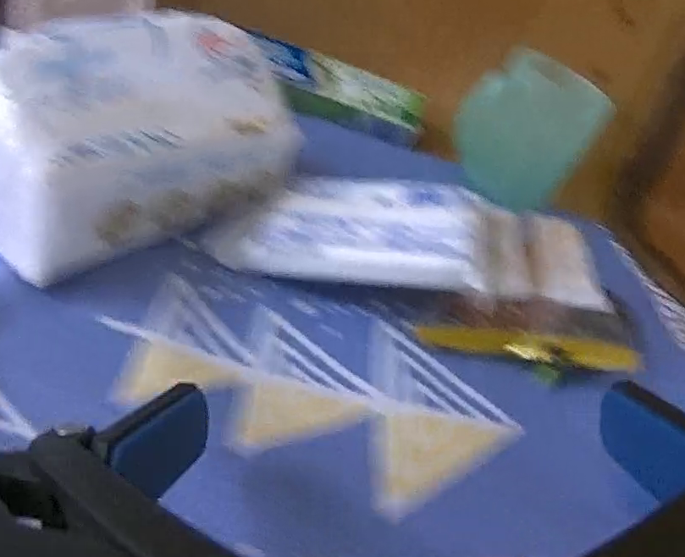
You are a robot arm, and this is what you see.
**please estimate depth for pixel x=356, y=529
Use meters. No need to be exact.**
0.16 meters

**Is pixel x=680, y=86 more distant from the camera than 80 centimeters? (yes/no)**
No

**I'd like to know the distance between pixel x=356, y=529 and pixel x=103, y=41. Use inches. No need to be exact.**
7 inches

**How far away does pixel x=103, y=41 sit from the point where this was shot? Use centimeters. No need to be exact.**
20 centimeters

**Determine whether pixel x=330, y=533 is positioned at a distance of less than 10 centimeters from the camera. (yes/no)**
No

